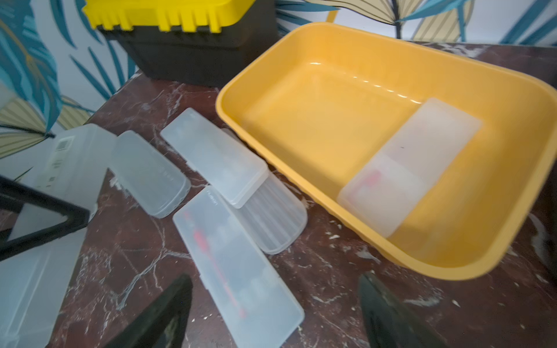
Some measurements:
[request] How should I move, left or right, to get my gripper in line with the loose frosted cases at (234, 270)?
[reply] With respect to the fingers, the loose frosted cases at (234, 270) are located on the left.
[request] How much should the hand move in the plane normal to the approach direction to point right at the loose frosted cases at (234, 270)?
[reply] Aligning the claw with the loose frosted cases at (234, 270) in the end effector's frame takes 1.8 in to the left and 4.4 in down.
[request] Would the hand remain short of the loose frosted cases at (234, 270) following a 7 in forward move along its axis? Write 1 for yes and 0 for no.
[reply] 0
